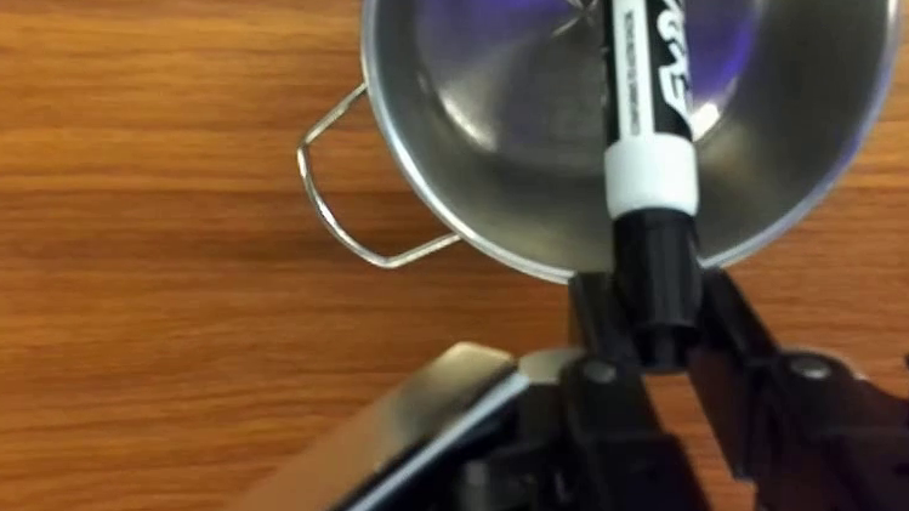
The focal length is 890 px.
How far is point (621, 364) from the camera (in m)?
0.133
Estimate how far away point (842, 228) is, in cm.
24.7
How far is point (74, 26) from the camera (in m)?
0.225
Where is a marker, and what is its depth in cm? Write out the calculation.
Pixel: (652, 159)
Opposite edges: (607, 91), (690, 87)
Apparent span = √((690 − 607)² + (91 − 87)²) = 83 px
Physical span ≈ 1.6 cm
Distance = focal length × physical span ÷ apparent span = 890 × 1.6 ÷ 83 = 17.2 cm
